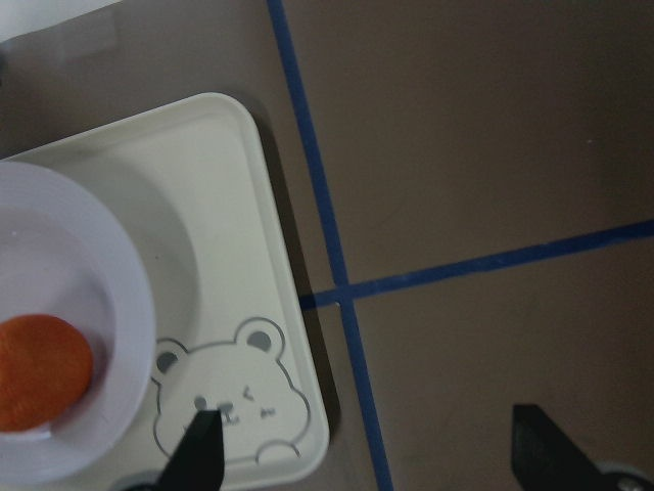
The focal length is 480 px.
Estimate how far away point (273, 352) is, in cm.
32.4
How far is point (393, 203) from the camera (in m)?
0.31
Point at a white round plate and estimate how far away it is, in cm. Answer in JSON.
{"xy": [72, 266], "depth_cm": 34.6}
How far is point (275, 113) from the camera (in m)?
0.32
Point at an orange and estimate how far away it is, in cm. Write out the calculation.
Pixel: (46, 358)
Endpoints: (46, 315), (46, 421)
Size in the image = 421 − 315 = 106 px
Physical size ≈ 6.8 cm
Depth = focal length × physical size / size in the image = 480 × 6.8 / 106 = 30.8 cm
